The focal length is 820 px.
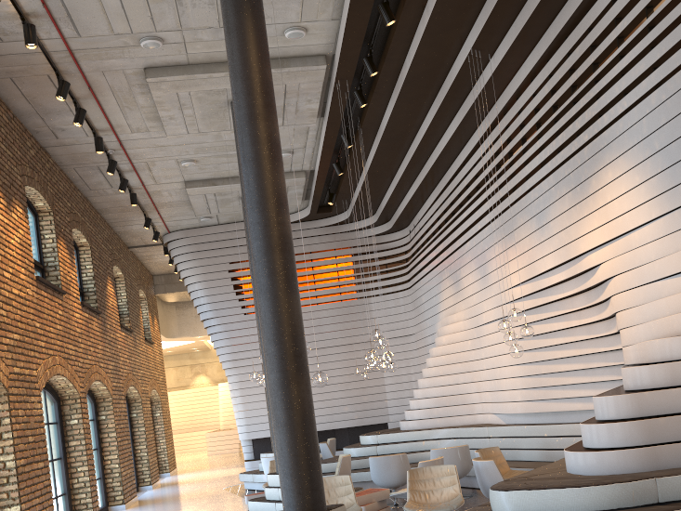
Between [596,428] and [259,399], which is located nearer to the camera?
[596,428]

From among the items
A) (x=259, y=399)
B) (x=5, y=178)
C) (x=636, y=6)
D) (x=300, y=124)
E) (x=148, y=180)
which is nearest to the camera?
(x=636, y=6)

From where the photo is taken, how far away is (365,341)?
63.9 ft

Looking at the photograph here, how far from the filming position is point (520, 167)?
10.9 m

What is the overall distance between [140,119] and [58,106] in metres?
1.26

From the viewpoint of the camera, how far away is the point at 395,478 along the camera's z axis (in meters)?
11.2

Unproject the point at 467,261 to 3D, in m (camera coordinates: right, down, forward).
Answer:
(2.12, 0.11, 13.66)

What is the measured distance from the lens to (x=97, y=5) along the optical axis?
9.27 metres

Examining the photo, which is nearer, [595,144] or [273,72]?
[595,144]

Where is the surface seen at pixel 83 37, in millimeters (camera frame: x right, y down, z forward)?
(-2952, -2472, 9953)

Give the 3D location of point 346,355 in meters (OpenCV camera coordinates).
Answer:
(0.13, 2.40, 19.56)

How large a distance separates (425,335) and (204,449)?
21.9 m

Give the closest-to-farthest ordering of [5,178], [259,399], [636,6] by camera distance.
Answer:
[636,6] < [5,178] < [259,399]

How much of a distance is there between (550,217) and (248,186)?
414 cm

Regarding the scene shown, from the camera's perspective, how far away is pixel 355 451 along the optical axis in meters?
14.3

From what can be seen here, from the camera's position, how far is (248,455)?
20.3 m

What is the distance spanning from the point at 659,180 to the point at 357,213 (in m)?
12.1

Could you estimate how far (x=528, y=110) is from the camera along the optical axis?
1048 cm

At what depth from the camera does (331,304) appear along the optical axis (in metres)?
19.7

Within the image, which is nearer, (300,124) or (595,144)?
(595,144)

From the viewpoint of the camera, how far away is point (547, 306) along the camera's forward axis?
10.6 meters

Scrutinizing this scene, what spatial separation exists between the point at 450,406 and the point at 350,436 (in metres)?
6.24

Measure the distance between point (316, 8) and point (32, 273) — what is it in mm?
5332
